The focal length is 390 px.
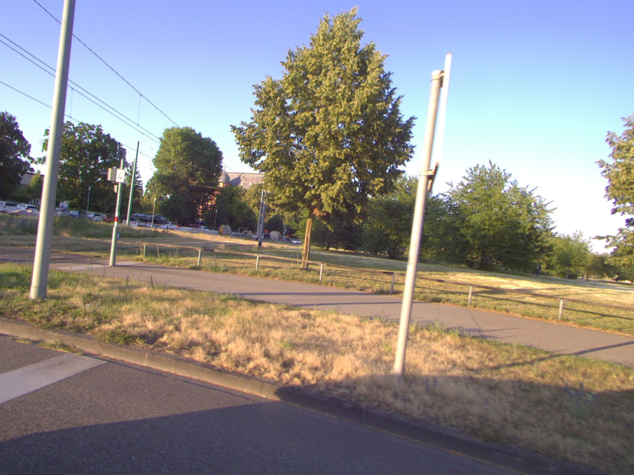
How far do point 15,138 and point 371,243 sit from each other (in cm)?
7390

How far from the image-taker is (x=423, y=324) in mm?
8199

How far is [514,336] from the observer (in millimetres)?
8153

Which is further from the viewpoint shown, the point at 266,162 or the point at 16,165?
the point at 16,165

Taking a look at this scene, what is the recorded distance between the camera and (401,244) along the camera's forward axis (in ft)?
141

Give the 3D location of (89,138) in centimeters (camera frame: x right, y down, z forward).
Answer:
(-3875, -1628, 6612)

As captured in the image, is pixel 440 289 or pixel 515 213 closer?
pixel 440 289

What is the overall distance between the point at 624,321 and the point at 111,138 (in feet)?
247

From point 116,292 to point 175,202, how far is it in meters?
73.7

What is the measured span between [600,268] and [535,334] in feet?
289

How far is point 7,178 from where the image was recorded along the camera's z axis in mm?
76795

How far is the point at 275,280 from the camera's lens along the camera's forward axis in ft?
41.9

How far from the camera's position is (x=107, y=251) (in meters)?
16.8

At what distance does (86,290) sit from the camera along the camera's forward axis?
6.90 m

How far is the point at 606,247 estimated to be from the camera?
40.4 ft

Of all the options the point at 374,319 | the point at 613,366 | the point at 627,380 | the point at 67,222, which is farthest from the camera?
the point at 67,222

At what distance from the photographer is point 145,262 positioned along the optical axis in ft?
46.5

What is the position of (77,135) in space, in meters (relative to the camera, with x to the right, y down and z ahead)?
(-42.82, -17.52, 69.15)

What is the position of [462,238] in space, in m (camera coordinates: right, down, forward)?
(12.75, 0.11, 34.60)

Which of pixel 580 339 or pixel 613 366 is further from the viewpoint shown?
pixel 580 339

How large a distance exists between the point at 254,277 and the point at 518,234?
28.3 m

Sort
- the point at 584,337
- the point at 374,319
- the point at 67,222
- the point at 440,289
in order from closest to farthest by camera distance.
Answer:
the point at 374,319, the point at 584,337, the point at 440,289, the point at 67,222

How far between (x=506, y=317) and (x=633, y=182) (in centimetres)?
491
